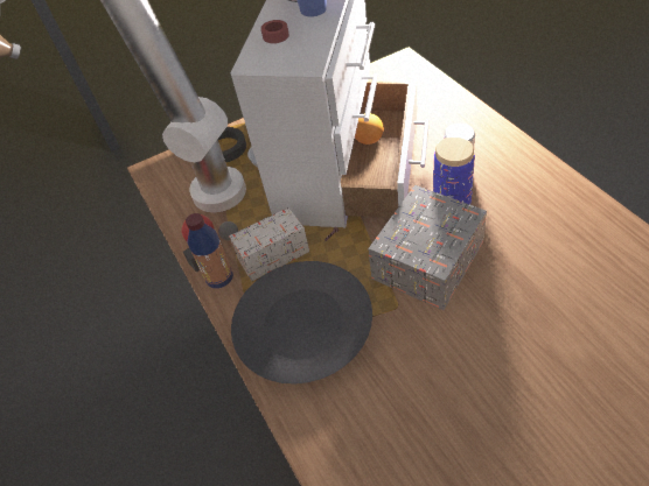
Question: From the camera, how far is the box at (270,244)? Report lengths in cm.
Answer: 112.8 centimetres

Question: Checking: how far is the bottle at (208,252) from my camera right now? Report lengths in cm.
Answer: 109.4 centimetres

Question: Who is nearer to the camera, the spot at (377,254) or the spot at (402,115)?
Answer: the spot at (377,254)

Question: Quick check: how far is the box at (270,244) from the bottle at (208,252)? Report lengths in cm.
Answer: 11.4 centimetres

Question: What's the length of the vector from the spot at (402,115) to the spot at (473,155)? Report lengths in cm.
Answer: 34.0 centimetres

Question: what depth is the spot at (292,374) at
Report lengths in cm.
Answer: 101.6 centimetres

